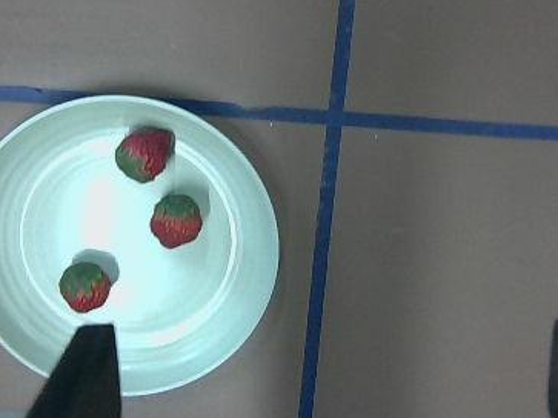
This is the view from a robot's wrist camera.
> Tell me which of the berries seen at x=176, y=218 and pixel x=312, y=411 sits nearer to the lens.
berries seen at x=176, y=218
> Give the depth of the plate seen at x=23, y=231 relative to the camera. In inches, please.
18.2
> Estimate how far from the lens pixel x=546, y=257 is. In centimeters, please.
49.2
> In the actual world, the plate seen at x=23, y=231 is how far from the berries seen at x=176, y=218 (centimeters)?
10.3
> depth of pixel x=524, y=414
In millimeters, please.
524
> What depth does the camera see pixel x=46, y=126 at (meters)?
0.433
